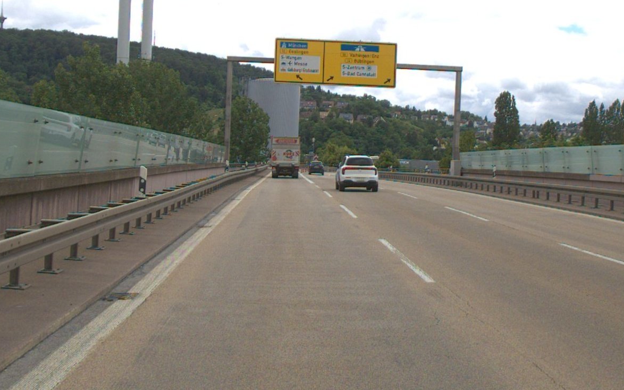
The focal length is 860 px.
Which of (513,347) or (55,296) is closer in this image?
(513,347)

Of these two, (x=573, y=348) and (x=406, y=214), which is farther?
(x=406, y=214)

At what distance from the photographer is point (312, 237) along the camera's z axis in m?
17.3

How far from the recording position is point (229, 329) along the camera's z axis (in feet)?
25.7

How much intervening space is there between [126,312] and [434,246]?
8.22 m

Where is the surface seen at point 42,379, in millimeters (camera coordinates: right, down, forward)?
(-1882, 1230, 6038)

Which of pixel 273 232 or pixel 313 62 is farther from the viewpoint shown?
pixel 313 62

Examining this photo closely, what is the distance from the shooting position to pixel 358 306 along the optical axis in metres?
9.25

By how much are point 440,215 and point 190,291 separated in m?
15.1

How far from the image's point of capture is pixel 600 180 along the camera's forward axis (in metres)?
30.9

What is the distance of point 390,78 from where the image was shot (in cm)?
5625

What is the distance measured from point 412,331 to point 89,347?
2.89 m

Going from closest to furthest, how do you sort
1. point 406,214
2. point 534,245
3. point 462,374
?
point 462,374 → point 534,245 → point 406,214

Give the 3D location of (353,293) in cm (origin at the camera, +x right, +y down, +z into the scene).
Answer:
(49, 110, 1015)

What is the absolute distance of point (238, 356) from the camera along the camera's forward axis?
684 centimetres

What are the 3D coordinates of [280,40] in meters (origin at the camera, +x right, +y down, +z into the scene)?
(-2.03, -9.69, 55.98)

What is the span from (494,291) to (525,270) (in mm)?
2317

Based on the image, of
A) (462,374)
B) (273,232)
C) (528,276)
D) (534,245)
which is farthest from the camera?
(273,232)

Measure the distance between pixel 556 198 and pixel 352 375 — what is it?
1185 inches

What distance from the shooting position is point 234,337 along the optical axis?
299 inches

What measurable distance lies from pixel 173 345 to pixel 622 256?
9723mm

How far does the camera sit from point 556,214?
25.3 m

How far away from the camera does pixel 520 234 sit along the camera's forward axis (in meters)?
18.7
